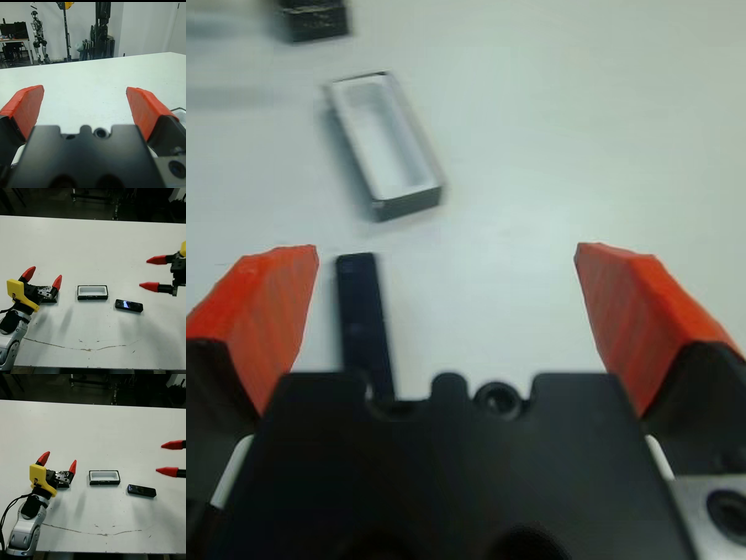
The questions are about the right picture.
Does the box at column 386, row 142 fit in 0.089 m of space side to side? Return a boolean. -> true
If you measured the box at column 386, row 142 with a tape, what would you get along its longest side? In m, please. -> 0.107 m
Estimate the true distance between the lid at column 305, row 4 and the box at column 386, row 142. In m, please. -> 0.122 m
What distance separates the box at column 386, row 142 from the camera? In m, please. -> 0.260 m
